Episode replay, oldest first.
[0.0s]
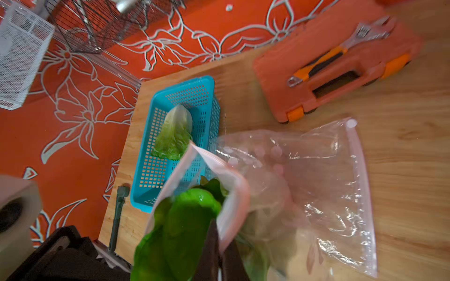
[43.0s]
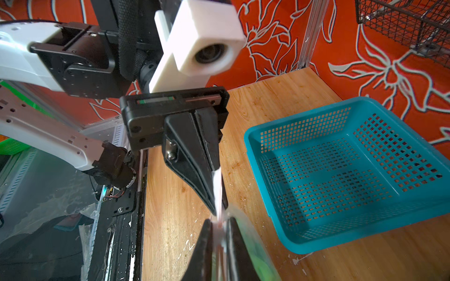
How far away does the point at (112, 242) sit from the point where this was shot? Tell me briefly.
The camera is 0.415 metres from the point at (112, 242).
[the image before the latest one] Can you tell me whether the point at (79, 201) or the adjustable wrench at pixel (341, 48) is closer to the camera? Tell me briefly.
The closer one is the adjustable wrench at pixel (341, 48).
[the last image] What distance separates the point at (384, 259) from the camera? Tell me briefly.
Roughly 0.318 metres.
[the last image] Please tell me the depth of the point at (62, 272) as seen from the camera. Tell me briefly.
Roughly 0.394 metres.
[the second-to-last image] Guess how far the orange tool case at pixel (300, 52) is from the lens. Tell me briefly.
I'd estimate 0.377 metres.
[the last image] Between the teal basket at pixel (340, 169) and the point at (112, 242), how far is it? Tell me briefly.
Looks like 0.633 metres.
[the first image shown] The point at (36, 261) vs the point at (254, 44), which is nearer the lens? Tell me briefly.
The point at (36, 261), I think.
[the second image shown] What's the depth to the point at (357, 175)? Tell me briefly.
It's about 0.409 metres away.
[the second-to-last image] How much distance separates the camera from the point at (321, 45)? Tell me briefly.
About 0.354 metres from the camera.
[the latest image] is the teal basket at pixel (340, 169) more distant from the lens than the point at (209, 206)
Yes
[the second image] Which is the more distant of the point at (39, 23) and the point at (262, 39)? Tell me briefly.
The point at (262, 39) is further.
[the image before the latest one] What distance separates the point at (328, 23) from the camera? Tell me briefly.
Roughly 0.360 metres.
